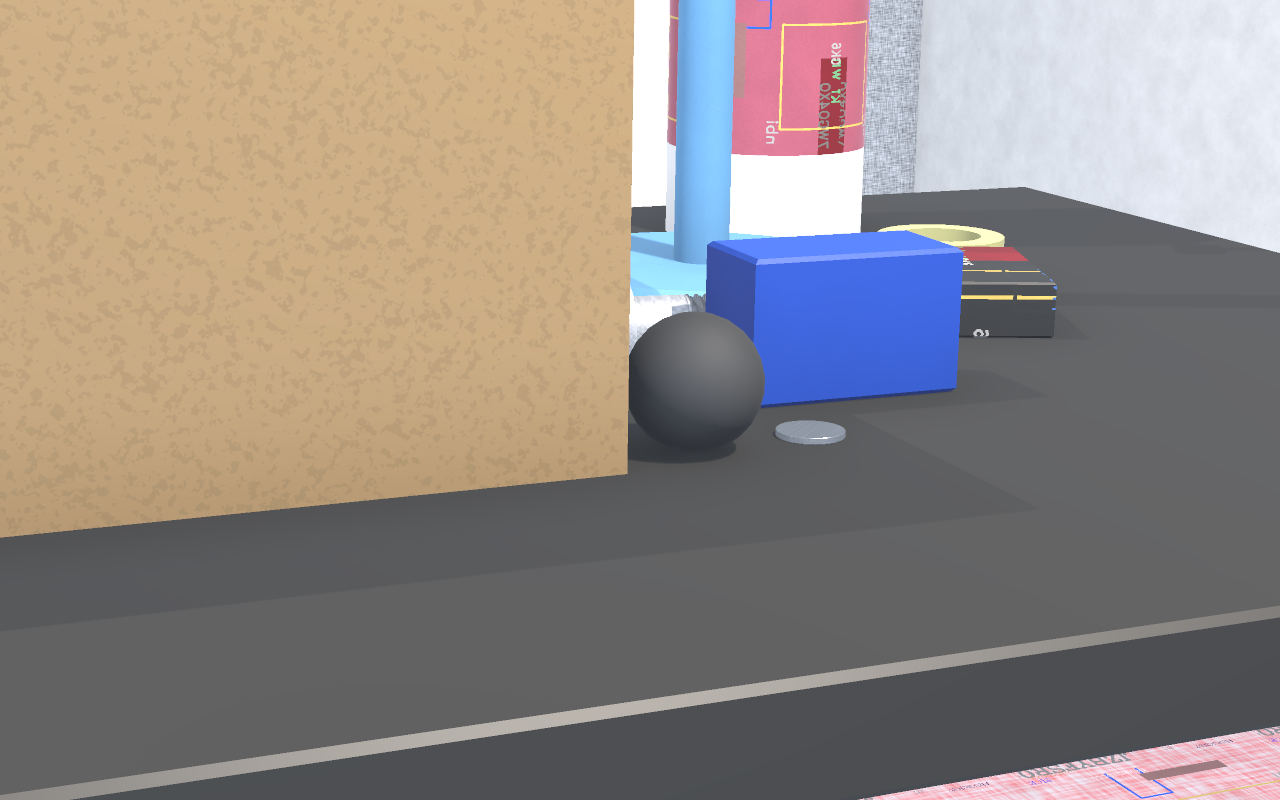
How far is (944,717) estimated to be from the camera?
463mm

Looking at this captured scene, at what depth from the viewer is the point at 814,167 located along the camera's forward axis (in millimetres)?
932

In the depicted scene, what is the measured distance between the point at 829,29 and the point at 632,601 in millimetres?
482

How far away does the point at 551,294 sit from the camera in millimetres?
571

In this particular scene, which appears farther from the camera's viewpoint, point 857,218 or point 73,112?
point 857,218

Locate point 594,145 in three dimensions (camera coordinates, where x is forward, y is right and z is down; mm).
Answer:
(566, -12, -66)

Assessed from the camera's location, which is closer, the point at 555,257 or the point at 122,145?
the point at 122,145

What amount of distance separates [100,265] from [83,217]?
0.041 feet

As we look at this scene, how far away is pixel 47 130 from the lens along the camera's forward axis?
0.511 m

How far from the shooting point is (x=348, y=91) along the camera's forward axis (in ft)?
1.761

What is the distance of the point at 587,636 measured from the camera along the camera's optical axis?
46.9cm

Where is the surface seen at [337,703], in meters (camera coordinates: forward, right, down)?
(0.430, -0.060, 0.060)

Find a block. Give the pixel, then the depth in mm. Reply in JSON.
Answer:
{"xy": [843, 312], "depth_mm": 666}

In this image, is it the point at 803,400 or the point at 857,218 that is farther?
the point at 857,218

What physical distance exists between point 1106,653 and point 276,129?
0.234 meters

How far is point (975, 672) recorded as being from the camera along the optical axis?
463mm

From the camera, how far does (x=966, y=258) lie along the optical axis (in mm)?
807

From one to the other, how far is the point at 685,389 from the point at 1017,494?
94 mm
